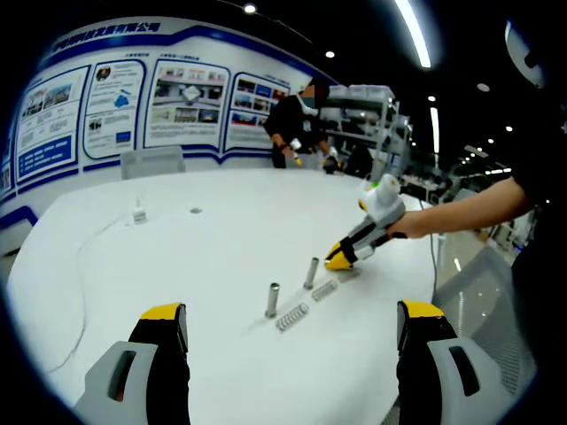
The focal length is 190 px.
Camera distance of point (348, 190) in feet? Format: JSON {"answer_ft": 3.5}
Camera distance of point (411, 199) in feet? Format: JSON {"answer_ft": 4.1}
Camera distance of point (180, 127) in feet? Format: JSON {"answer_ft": 5.4}
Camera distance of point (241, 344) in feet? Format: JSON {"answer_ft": 0.6}
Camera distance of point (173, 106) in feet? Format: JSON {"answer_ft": 4.8}
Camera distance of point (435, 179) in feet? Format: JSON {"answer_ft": 10.9}
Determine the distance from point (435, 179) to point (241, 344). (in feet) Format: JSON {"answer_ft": 15.8}
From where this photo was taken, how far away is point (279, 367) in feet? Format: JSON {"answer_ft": 0.5}
